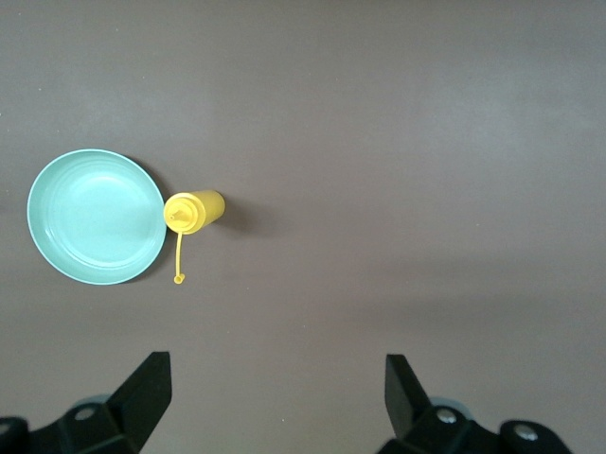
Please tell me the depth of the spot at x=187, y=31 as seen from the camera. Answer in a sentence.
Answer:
Looking through the camera, the spot at x=187, y=31 is about 513 mm away.
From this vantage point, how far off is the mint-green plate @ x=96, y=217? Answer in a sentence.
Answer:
Looking through the camera, the mint-green plate @ x=96, y=217 is about 545 mm away.
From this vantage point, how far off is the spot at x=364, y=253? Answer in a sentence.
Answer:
Looking through the camera, the spot at x=364, y=253 is about 568 mm away.
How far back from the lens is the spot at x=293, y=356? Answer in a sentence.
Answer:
The camera is separated from the spot at x=293, y=356 by 593 mm.
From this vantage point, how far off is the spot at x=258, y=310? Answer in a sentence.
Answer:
Along the camera's viewing axis, the spot at x=258, y=310 is 579 mm out.
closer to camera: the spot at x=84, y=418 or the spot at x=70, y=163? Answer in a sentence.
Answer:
Of the spot at x=70, y=163 and the spot at x=84, y=418, the one nearer the lens is the spot at x=84, y=418.
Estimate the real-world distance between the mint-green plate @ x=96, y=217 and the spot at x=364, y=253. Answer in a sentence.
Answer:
Taking depth into account, the mint-green plate @ x=96, y=217 and the spot at x=364, y=253 are 409 mm apart.
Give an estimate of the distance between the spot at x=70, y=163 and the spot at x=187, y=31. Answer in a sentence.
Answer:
The vector from the spot at x=70, y=163 to the spot at x=187, y=31 has a length of 251 mm.
